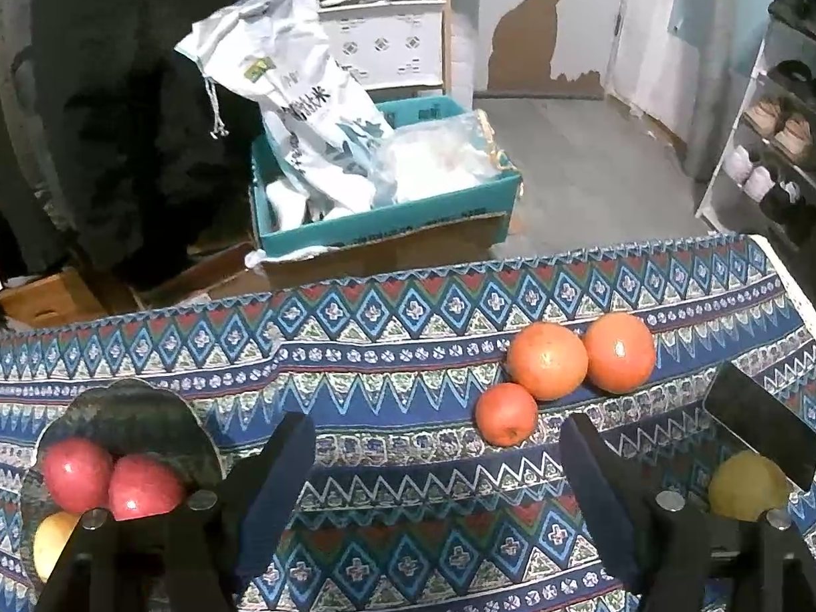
For a 2 centimetres opening, is the small orange at (505, 411) narrow enough? (Y/N) Answer: N.
Give me the direct distance from the yellow fruit at (747, 487) to the small orange at (505, 411). Round it. Answer: 20 centimetres.
I want to know how far the small orange at (505, 411) is from the camera. Round it. Answer: 28 centimetres.
